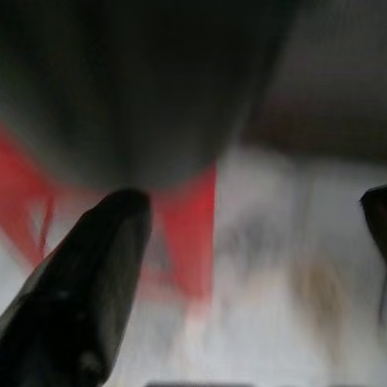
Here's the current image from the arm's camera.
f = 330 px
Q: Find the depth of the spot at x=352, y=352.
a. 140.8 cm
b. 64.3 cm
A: b
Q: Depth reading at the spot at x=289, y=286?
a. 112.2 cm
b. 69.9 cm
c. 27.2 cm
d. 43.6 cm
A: b
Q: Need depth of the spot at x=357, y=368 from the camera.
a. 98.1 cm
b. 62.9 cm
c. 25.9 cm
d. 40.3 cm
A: b
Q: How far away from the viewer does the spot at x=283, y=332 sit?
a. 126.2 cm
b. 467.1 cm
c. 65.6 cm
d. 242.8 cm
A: c
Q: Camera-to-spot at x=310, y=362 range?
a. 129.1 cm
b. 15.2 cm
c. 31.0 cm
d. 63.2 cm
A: d
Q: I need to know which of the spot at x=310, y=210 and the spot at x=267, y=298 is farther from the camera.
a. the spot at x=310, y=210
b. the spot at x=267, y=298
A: a
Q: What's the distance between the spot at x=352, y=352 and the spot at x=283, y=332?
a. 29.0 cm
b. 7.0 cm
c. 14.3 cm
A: c
